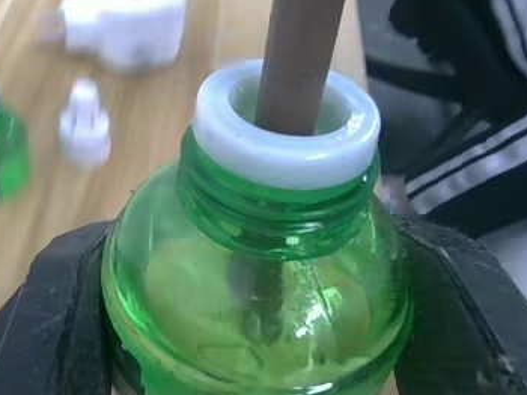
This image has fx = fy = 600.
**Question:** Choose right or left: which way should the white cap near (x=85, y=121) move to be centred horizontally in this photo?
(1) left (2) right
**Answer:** (2)

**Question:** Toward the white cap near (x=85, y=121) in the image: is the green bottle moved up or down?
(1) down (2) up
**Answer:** (2)

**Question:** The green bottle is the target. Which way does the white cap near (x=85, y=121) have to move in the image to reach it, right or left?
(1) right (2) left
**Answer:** (1)

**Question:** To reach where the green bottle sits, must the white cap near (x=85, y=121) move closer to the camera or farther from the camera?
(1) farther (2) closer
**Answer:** (2)

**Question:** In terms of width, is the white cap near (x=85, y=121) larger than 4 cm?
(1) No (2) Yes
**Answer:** (1)

